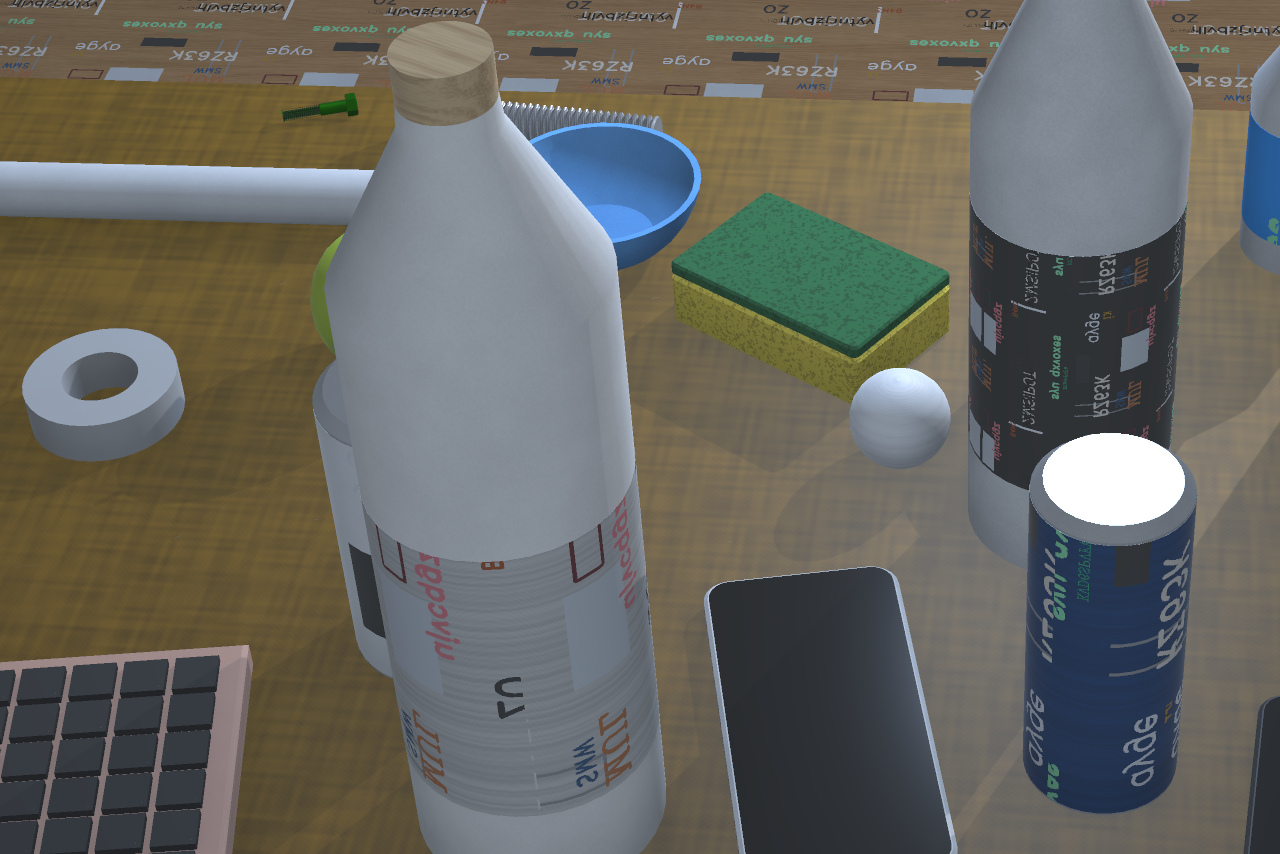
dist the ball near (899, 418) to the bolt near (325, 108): 37.9 centimeters.
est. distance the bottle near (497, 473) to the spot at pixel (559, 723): 11.0 centimeters.
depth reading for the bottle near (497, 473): 83.3 centimeters.
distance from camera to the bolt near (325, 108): 132.8 centimeters.
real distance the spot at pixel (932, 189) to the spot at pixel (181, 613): 39.7 centimeters.
